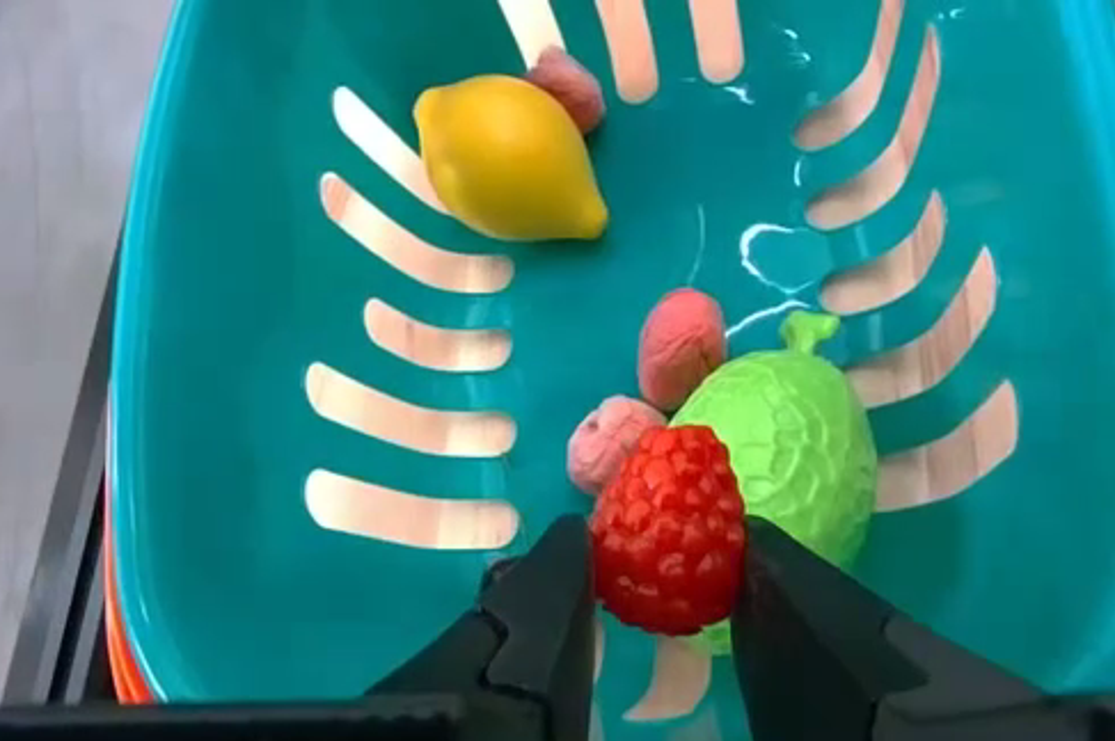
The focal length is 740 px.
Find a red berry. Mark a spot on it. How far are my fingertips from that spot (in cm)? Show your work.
Where the fingertips would meet: at (659, 549), depth ≈ 11.0 cm
Red berry: at (667, 529), depth ≈ 9.3 cm
Ahead = object depth - fingertip depth = 9.3 - 11.0 = -1.7 cm
Right of the fingertips ≈ 0.0 cm
Down from the fingertips ≈ -0.5 cm
Straight-line distance = sqrt(ahead^2 + right^2 + down^2) = sqrt((-1.7)^2 + 0.0^2 + (-0.5)^2) = 1.8 cm
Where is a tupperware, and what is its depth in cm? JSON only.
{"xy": [218, 364], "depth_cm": 14.0}
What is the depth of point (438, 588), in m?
0.174
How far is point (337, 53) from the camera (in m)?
0.190
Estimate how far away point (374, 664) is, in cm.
14.2
